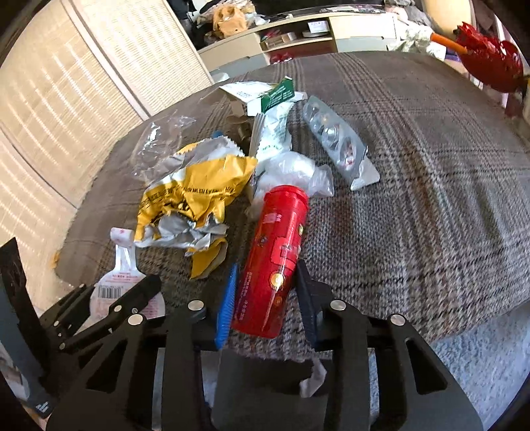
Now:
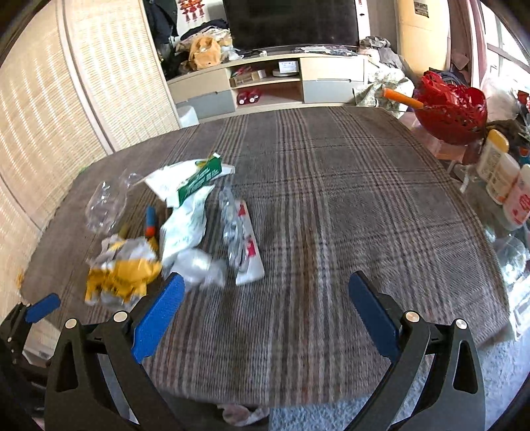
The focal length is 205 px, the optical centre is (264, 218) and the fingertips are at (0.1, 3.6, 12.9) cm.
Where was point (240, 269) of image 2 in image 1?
[354, 171]
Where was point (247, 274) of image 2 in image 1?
[361, 178]
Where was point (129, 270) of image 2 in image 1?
[208, 174]
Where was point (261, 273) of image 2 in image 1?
[376, 176]
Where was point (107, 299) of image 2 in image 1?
[169, 229]
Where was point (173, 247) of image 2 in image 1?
[263, 152]
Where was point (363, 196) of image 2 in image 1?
[442, 117]
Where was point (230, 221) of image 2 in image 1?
[328, 125]
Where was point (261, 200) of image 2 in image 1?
[346, 116]
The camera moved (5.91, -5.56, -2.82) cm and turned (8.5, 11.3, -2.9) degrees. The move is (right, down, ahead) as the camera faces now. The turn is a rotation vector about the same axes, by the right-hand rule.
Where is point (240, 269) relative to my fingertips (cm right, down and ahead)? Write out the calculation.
Same point in image 1: (354, 171)
Lens distortion: too large to triangulate
Estimated depth ≈ 17.8 cm
Right of the camera ≈ -2.1 cm
Down from the camera ≈ 4.6 cm
Offset = (right, down, depth) - fingertips = (-2.1, 4.6, 17.8) - (0.1, 3.6, 12.9) = (-2.2, 1.0, 4.9) cm
Would closing now pinch that exact spot? no
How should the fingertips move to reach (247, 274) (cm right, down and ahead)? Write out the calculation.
Same point in image 1: (361, 178)
Lens distortion: too large to triangulate
Estimated depth ≈ 18.0 cm
Right of the camera ≈ -1.5 cm
Down from the camera ≈ 5.1 cm
Offset = (right, down, depth) - fingertips = (-1.5, 5.1, 18.0) - (0.1, 3.6, 12.9) = (-1.6, 1.5, 5.1) cm
Would closing now pinch that exact spot? no
